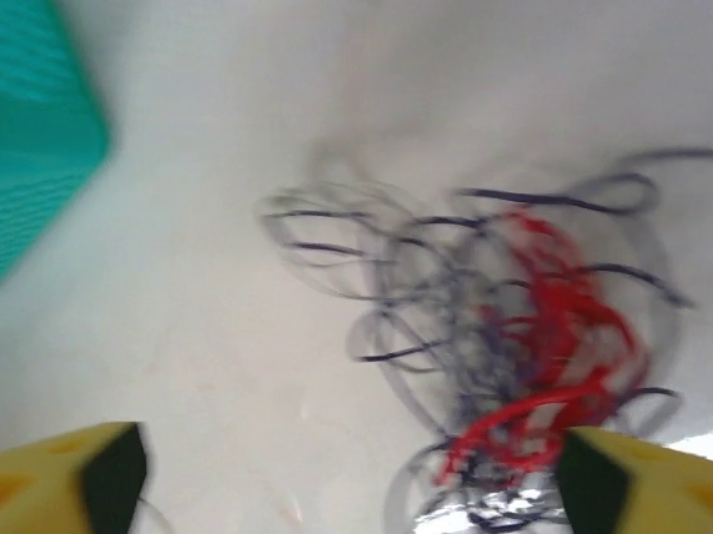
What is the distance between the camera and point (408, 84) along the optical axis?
0.563ft

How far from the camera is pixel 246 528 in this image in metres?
0.244

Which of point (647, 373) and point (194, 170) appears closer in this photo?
point (647, 373)

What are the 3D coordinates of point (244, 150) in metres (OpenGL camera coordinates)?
(-0.049, 0.050, -0.211)

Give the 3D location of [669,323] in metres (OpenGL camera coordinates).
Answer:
(0.091, -0.017, -0.143)

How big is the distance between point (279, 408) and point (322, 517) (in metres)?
0.052

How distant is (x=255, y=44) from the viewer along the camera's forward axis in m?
0.201

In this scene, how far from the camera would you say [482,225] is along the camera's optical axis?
16.6 cm

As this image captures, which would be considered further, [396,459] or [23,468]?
[396,459]

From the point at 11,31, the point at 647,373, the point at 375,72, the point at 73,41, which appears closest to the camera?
the point at 647,373

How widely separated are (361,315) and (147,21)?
171mm

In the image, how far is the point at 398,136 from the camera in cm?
17.6

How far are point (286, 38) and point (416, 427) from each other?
16.0cm

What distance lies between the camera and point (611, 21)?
140 mm

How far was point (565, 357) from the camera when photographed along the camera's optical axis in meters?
0.152

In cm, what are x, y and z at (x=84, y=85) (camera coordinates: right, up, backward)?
(-13.7, 9.2, -24.3)

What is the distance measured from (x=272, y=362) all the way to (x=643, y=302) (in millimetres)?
147

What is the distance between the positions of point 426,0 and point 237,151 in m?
0.097

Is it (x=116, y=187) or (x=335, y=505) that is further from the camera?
(x=116, y=187)

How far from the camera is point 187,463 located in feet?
0.850

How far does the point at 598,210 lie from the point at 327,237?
97 millimetres

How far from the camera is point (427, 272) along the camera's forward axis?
0.583 feet

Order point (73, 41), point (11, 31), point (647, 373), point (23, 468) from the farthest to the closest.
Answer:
point (73, 41)
point (11, 31)
point (647, 373)
point (23, 468)
